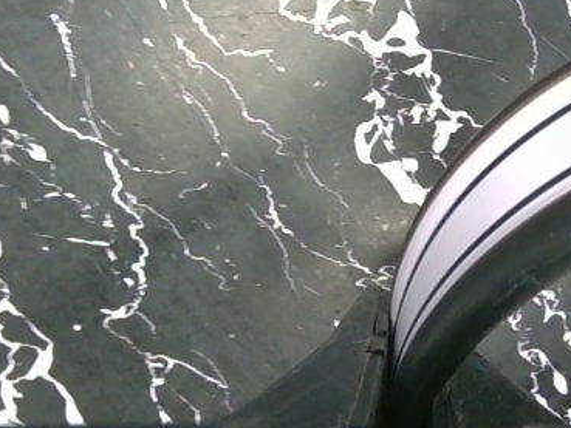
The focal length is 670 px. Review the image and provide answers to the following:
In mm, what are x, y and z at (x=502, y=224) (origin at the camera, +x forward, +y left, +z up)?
(83, -28, -1)

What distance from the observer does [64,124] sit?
32.1 centimetres

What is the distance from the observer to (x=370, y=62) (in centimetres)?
32.1

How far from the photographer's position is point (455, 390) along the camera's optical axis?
3.37 inches

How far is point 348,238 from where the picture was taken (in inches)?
13.16

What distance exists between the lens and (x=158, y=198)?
1.074ft

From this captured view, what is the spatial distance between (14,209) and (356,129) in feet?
0.519

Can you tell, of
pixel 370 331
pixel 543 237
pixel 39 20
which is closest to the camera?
pixel 543 237

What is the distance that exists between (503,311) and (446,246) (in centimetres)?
1.4

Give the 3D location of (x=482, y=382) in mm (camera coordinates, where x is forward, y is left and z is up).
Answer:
(88, -27, -23)

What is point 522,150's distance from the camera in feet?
0.291

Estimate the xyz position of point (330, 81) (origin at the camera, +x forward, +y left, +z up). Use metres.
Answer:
(0.322, -0.023, 0.063)

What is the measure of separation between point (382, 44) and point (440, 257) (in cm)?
24.5

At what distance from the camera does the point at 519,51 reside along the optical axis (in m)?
0.323

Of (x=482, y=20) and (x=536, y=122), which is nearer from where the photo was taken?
(x=536, y=122)

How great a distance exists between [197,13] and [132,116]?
55 mm

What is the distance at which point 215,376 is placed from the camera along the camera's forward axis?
342 millimetres

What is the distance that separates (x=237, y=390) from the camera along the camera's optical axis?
1.127 ft

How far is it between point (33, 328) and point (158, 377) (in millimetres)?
61

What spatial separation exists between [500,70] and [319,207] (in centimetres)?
11.4

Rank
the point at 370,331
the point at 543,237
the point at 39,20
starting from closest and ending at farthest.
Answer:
the point at 543,237 < the point at 370,331 < the point at 39,20

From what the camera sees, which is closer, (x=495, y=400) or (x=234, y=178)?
(x=495, y=400)
